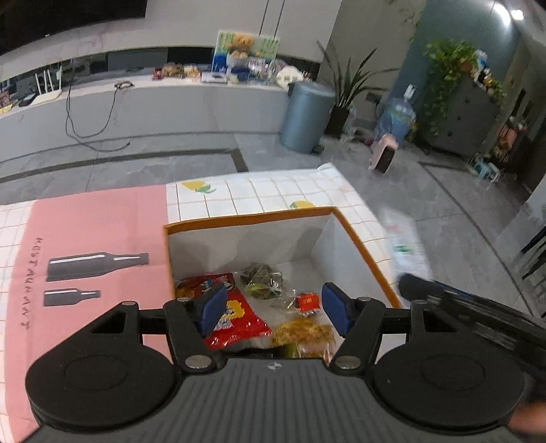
<question>How far does the green wrapped snack seen at (263, 281) sit from the blue bin seen at (306, 115), in cm? Answer in JSON.</question>
<answer>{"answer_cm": 124}</answer>
<question>The red packet seen at (239, 323) is how far from the camera, in cm? Answer in JSON.</question>
<answer>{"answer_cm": 26}</answer>
<question>Is the low TV bench seen at (137, 102) or the yellow packet seen at (304, 336) the nearer one? Answer in JSON.</question>
<answer>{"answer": "yellow packet"}</answer>
<question>I need to know which is nearer the camera, the green wrapped snack seen at (263, 281) or the point at (362, 146). Answer in JSON.</question>
<answer>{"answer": "green wrapped snack seen at (263, 281)"}</answer>
<question>Quick one: the point at (313, 84) nearer the lens than the point at (340, 71)? Answer in JSON.</question>
<answer>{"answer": true}</answer>
<question>Is the point at (371, 110) nearer to the point the photo was taken from than the blue bin seen at (306, 115)? Answer in JSON.</question>
<answer>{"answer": false}</answer>
<question>The point at (215, 148) — depth, in cm? Answer in JSON.</question>
<answer>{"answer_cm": 132}</answer>
<question>The point at (338, 121) or the point at (180, 137): which one is farther away from the camera? Answer in JSON.</question>
<answer>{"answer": "point at (338, 121)"}</answer>
